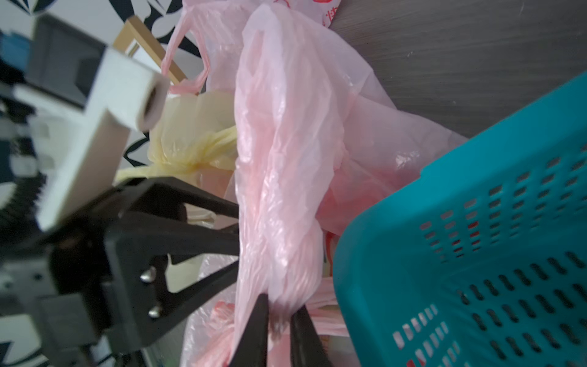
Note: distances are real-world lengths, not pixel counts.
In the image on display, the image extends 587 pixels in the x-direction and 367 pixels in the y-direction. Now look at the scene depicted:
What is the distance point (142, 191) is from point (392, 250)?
6.00 inches

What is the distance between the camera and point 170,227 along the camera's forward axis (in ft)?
0.341

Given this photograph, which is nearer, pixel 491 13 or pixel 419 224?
pixel 419 224

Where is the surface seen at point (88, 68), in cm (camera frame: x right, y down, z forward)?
(-8.1, -4.5, 8.4)

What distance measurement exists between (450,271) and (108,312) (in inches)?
8.39

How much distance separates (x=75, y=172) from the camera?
0.301 feet

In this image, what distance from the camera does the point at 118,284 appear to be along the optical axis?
0.095 meters

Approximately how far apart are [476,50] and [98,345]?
0.335 metres

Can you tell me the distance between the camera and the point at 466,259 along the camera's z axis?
0.143m

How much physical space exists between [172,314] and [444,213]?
14.7 centimetres

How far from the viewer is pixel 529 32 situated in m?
0.169

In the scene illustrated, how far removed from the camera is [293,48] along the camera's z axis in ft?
0.258

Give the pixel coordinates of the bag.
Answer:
[286, 159]

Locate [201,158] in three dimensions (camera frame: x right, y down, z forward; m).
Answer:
(-0.096, -0.027, 0.235)

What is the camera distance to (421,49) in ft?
0.721

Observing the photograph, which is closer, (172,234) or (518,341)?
(172,234)

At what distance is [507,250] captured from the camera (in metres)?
0.138

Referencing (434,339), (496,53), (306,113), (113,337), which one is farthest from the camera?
(496,53)
